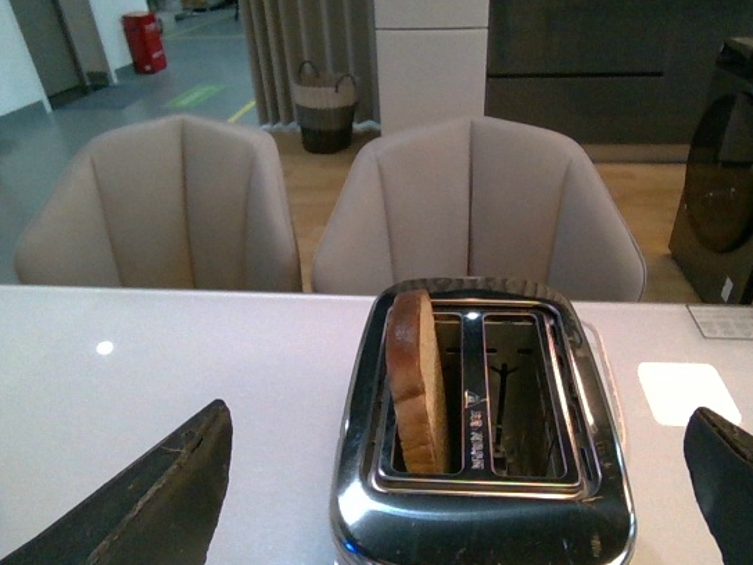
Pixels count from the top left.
Camera view: the toaster at x=481, y=517 left or right of the gripper?
right
Please report the left/right offset of the bread at x=415, y=378 from the gripper. I need it in centimeters.
left by 0.7
how far till the fingertips are even with the toaster at x=481, y=517
I need it in centimeters. Just the number.
9.3
